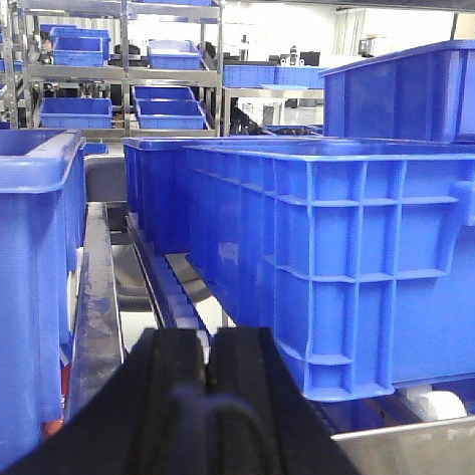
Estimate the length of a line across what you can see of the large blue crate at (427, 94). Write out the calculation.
True span ≈ 15.5 cm
Opposite edges: (427, 45), (427, 139)
Span in the image = 139 - 45 = 94 px
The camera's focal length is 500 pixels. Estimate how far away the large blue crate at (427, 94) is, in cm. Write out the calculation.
Depth = focal length · true span / span in the image = 500 · 15.5 / 94 = 82.4 cm
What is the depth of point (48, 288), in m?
0.273
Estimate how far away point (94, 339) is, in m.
0.379
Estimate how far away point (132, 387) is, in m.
0.089
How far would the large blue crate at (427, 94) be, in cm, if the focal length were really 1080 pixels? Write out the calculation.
Depth = focal length · true span / span in the image = 1080 · 15.5 / 94 = 178.1 cm
